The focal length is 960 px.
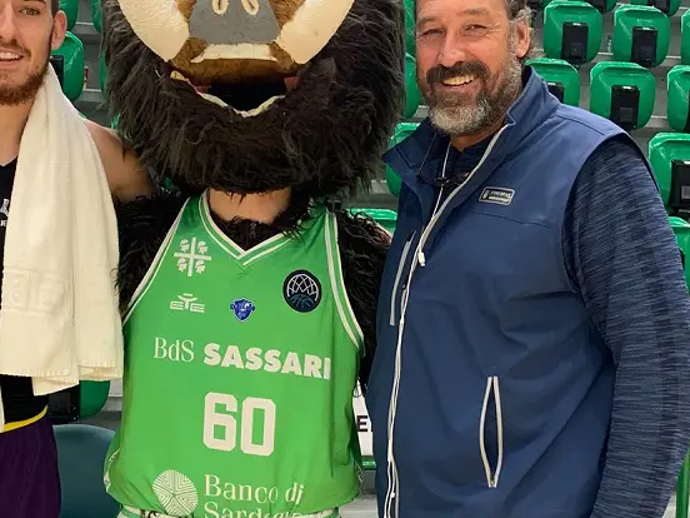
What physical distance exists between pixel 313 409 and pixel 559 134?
583 millimetres

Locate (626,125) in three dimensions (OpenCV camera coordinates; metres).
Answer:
(1.61, -0.76, 5.67)

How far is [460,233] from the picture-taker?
57.4 inches

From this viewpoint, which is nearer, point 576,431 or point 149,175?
point 576,431

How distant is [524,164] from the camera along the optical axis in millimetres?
1451

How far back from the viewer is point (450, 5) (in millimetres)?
1456

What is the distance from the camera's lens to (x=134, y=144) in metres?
1.66

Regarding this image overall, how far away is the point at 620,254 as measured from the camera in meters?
1.38

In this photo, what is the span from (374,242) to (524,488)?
20.5 inches

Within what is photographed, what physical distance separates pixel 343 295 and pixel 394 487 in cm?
33

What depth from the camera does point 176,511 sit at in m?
1.58

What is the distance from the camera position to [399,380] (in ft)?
4.87

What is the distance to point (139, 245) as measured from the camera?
1660mm

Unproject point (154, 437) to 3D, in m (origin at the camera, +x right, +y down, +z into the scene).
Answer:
(-0.32, 0.30, 1.59)

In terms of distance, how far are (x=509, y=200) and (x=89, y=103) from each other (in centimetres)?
401

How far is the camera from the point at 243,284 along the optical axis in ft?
5.22

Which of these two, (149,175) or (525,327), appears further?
(149,175)

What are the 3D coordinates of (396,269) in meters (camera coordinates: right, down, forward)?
(0.08, 0.02, 1.56)

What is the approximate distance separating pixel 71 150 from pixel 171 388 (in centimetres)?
44

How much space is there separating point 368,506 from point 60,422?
1.10 meters
